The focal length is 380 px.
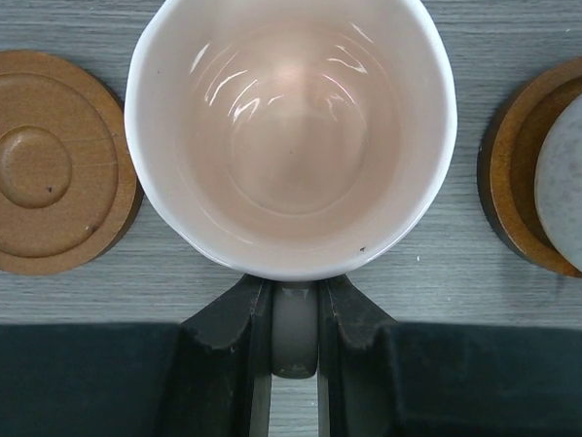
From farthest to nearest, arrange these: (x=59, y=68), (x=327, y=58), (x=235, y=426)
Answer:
(x=59, y=68) > (x=327, y=58) > (x=235, y=426)

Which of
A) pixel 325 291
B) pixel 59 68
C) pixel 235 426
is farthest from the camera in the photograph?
pixel 59 68

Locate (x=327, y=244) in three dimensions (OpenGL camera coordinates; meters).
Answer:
(0.011, -0.008, -0.117)

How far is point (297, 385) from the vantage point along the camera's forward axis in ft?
0.681

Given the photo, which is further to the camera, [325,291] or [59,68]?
[59,68]

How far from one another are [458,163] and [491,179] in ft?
0.062

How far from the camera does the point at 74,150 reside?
18.8 centimetres

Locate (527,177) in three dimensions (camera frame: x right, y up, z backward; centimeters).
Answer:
(11.5, 2.0, -18.1)

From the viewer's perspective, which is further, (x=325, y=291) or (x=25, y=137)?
(x=25, y=137)

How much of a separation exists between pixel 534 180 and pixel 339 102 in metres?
0.112

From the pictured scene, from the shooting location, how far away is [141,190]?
195 millimetres

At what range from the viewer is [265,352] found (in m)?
0.088

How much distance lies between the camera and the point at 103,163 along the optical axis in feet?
0.615

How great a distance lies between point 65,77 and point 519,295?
0.254m

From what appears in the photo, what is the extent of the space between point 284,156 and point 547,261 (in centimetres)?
14.3

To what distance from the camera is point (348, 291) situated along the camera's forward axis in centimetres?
10.3

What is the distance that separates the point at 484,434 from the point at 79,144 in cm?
20.5

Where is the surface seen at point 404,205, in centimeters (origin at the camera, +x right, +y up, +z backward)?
(3.2, 0.4, -10.8)

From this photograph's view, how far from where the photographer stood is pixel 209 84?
0.122m

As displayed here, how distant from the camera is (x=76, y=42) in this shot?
7.48 inches

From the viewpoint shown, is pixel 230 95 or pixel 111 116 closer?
pixel 230 95

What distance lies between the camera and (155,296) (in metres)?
0.203

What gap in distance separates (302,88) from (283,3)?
0.034 meters
